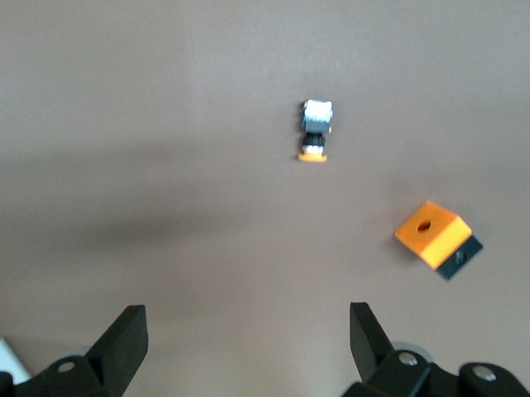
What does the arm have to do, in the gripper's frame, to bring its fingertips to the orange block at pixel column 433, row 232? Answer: Right by 0.232m; down by 0.041m; forward by 0.296m.
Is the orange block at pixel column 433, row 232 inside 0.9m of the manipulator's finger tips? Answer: Yep.
